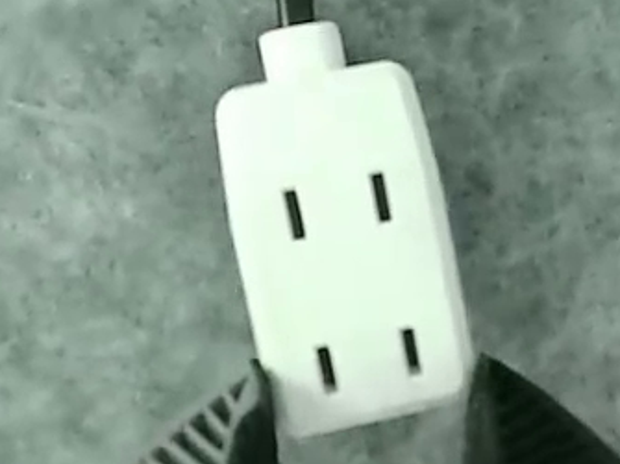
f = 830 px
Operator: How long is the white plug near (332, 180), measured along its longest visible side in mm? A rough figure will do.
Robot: 57mm.
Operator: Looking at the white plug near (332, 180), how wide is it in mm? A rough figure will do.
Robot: 29mm.
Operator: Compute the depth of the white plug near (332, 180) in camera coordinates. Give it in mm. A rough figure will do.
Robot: 114mm.
